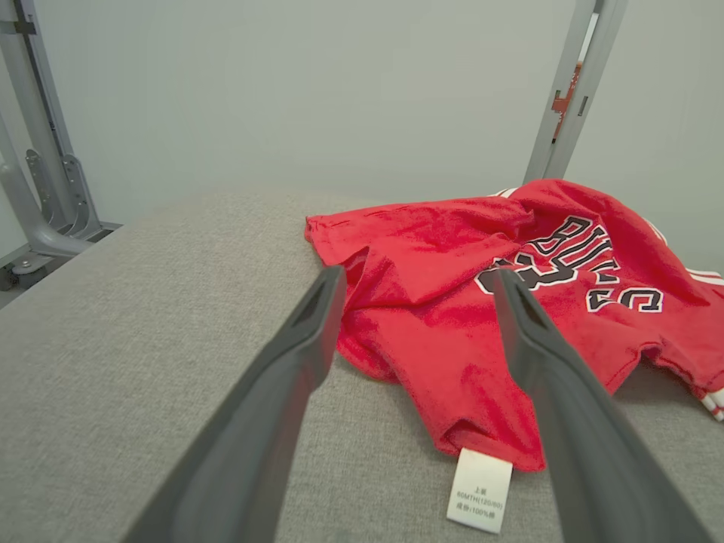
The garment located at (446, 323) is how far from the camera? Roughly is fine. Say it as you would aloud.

twenty-six centimetres

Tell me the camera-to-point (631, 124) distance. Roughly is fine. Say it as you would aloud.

sixty-two centimetres

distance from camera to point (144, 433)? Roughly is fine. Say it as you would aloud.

twenty-one centimetres

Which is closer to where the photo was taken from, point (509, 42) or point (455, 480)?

point (455, 480)

